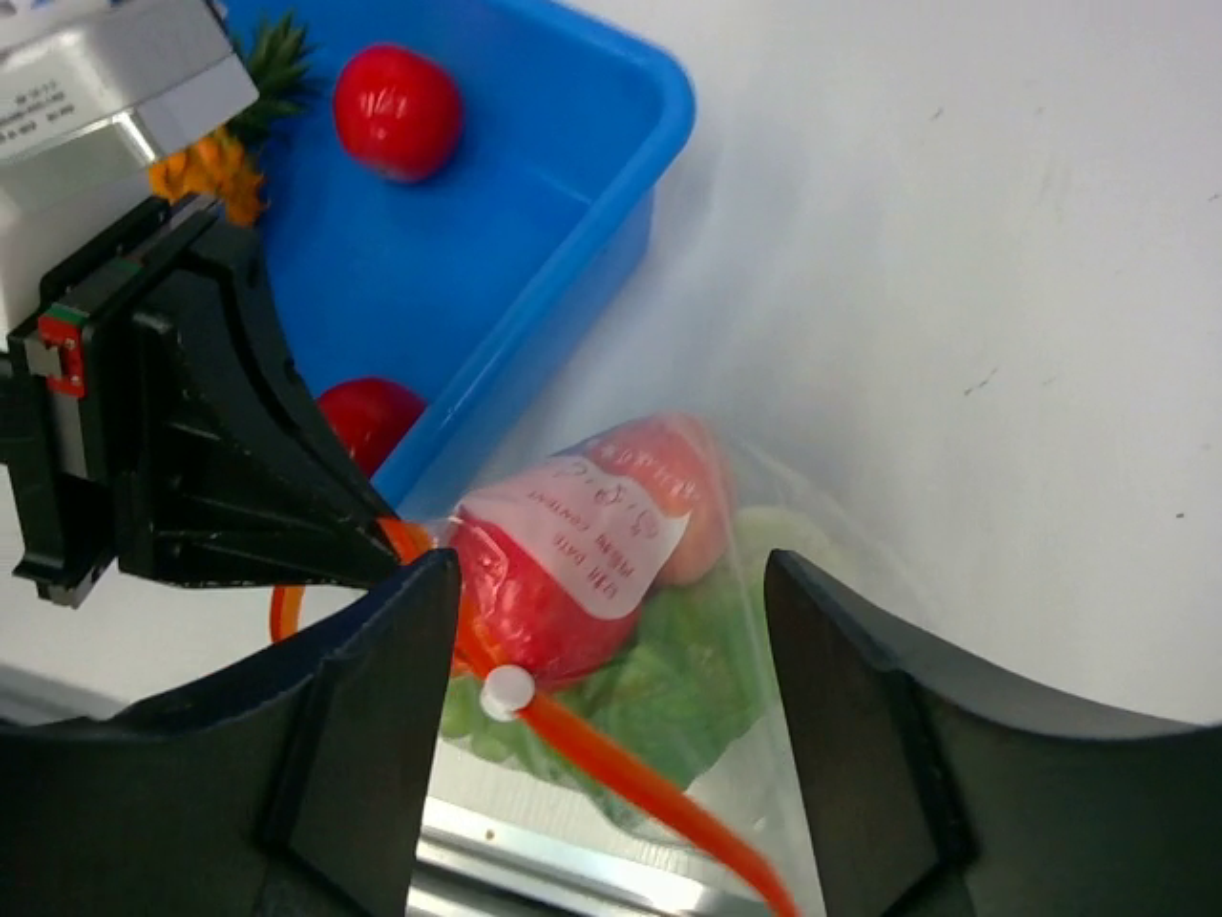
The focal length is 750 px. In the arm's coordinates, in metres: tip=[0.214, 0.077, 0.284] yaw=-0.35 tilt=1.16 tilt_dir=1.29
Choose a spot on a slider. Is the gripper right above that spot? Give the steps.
Slider: at (505, 692)
Where the gripper would land: (670, 618)
Error right in the picture ≈ -0.049 m
Error up in the picture ≈ -0.025 m
Picture right, in the arm's axes = (cos(yaw), sin(yaw)) = (cos(-0.35), sin(-0.35)) = (0.939, -0.343)
Picture up, in the arm's axes = (-sin(yaw), cos(yaw)) = (0.343, 0.939)
Move = error right × picture right + error up × picture up = -0.049 × (0.939, -0.343) + (-0.025) × (0.343, 0.939) = (-0.055, -0.007) m
Target = tip + move = (0.214, 0.077) + (-0.055, -0.007) = (0.159, 0.070) m
Distance to move = √((-0.055)² + (-0.007)²) = 0.055 m
Lined up (within 0.02 m)? 0.055 ≥ 0.02, so no
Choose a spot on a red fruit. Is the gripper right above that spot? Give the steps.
Red fruit: at (554, 593)
Where the gripper would land: (670, 618)
Error right in the picture ≈ -0.034 m
Error up in the picture ≈ 0.006 m
Picture right, in the arm's axes = (cos(yaw), sin(yaw)) = (cos(-0.35), sin(-0.35)) = (0.939, -0.343)
Picture up, in the arm's axes = (-sin(yaw), cos(yaw)) = (0.343, 0.939)
Move = error right × picture right + error up × picture up = -0.034 × (0.939, -0.343) + 0.006 × (0.343, 0.939) = (-0.030, 0.017) m
Target = tip + move = (0.214, 0.077) + (-0.030, 0.017) = (0.184, 0.094) m
Distance to move = √((-0.030)² + 0.017²) = 0.034 m
Lined up (within 0.02 m)? 0.034 ≥ 0.02, so no
